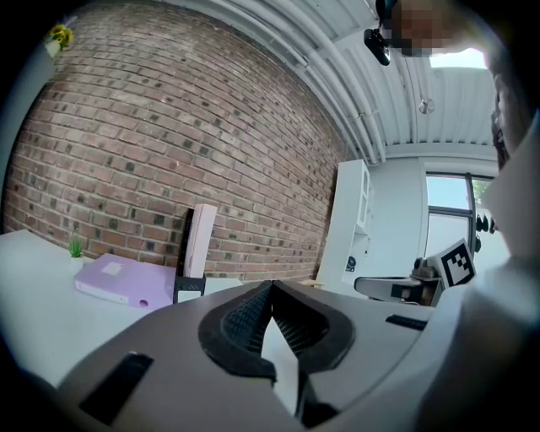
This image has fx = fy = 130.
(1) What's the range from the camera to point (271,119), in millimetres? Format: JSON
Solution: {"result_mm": 731}
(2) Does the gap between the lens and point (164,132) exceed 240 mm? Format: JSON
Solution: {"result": true}
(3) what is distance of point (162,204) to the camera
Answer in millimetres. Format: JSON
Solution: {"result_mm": 435}
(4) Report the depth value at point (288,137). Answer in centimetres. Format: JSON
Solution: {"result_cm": 83.7}
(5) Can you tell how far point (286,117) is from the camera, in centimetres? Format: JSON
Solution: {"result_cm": 81.2}
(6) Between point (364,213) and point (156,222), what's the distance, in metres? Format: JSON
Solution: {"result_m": 1.660}
